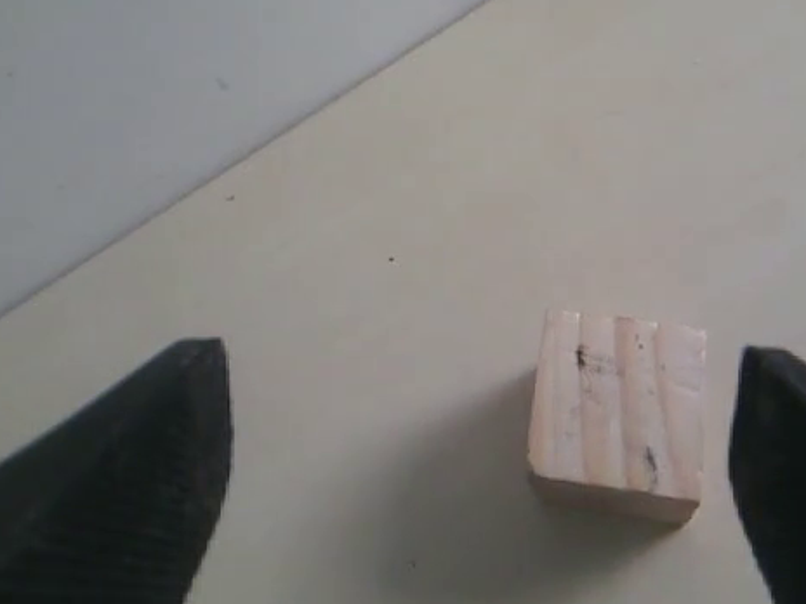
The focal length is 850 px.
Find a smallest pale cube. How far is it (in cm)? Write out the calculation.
Pixel: (614, 446)
Edge pixels: (534, 408), (701, 427)
Size in the image = √((701 − 534)² + (427 − 408)²) = 168 px
Actual size ≈ 4.7 cm
Distance from the camera = focal length × actual size ÷ size in the image = 850 × 4.7 ÷ 168 = 23.8 cm
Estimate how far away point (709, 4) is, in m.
0.372
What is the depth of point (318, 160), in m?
0.357
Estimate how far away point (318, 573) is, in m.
0.280
